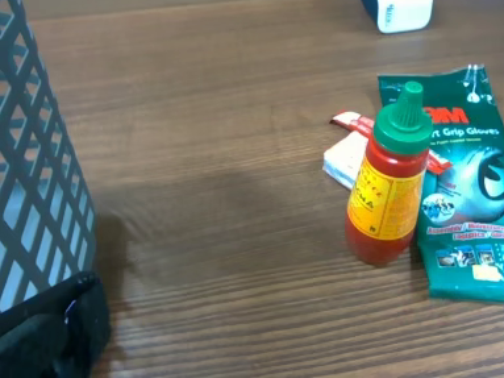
Scanning the photo bottom row first and moving up, which gets encountered earlier, the sauce bottle located at <384, 200> or the green lid?
Answer: the sauce bottle
If the green lid slid sideways at a constant speed, which way, right or left, would get it out of the photo sooner?
Answer: right
Should the camera swing left or right to bring the green lid toward the centre of the view?
Answer: right
A crop window starts centred on the image; to bring it closer to the sauce bottle located at <384, 200>, should it slide right or left?
Answer: right
